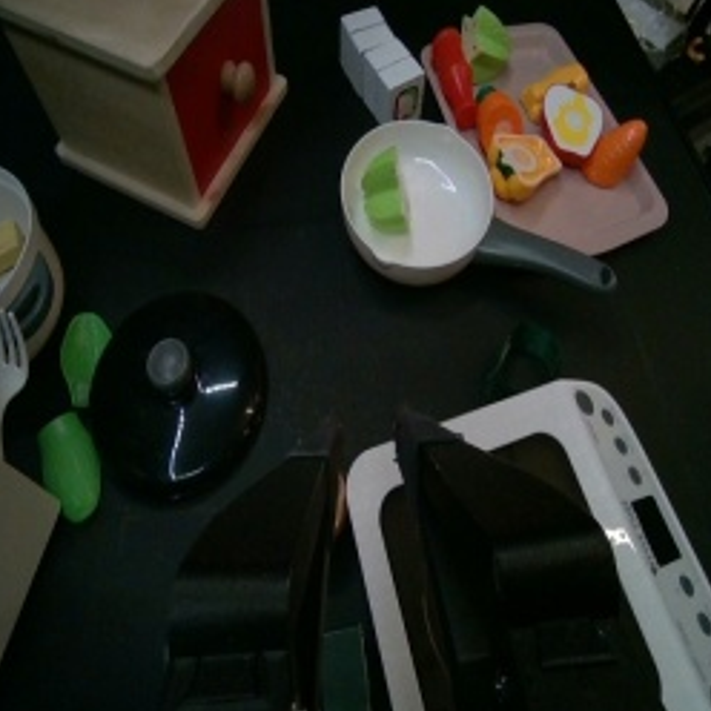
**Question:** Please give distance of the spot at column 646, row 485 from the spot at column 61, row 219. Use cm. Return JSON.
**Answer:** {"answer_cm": 45.8}

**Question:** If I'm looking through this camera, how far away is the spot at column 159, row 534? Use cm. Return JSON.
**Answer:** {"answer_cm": 27.4}

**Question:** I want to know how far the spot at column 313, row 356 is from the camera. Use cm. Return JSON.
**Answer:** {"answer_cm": 32.5}

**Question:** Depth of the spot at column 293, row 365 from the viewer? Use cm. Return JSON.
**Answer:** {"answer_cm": 32.2}

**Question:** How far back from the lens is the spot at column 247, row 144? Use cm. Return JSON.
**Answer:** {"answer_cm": 39.5}

